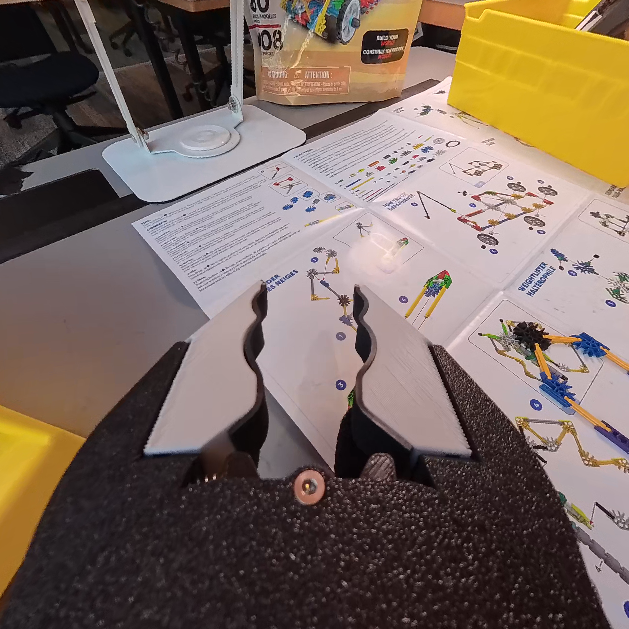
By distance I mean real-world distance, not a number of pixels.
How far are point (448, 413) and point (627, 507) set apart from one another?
159 millimetres

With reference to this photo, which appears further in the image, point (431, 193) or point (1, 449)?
point (431, 193)

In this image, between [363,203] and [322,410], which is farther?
[363,203]

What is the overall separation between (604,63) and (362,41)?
0.894 feet

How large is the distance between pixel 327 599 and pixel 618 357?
0.25 meters

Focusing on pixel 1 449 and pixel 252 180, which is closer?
pixel 1 449

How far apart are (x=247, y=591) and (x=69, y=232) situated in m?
0.34

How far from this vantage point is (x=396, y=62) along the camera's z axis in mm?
400

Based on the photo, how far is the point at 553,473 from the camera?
0.15m

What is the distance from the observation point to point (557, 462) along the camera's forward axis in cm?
15.0

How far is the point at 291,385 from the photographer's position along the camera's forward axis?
0.18 m

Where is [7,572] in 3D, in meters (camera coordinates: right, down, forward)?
(-0.120, 0.101, 0.106)

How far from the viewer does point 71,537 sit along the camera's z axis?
48 mm

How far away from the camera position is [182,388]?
77 mm

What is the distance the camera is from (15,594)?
0.04 meters

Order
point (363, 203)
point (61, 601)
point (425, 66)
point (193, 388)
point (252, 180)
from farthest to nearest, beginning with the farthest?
1. point (425, 66)
2. point (252, 180)
3. point (363, 203)
4. point (193, 388)
5. point (61, 601)

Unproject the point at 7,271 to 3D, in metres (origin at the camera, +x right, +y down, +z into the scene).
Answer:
(-0.264, -0.037, 0.235)

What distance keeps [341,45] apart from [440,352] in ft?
1.55

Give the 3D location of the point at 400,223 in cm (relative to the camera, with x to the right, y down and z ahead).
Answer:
(8.3, -8.8, 26.4)

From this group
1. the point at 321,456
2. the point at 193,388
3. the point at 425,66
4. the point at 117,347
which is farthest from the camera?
the point at 425,66

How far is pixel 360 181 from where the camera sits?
0.31 meters

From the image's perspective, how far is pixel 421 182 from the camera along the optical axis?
30.2 cm

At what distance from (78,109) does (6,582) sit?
311.2 centimetres
